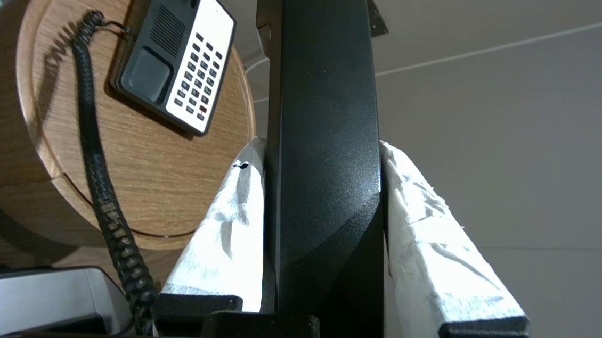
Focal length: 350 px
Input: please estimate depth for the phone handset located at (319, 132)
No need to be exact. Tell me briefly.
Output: That's 0.10 m.
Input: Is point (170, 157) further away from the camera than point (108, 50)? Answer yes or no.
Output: Yes.
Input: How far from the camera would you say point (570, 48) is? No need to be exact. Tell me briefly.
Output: 0.79 m or so.
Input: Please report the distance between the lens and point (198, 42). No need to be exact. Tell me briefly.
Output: Point (198, 42) sits about 0.50 m away.
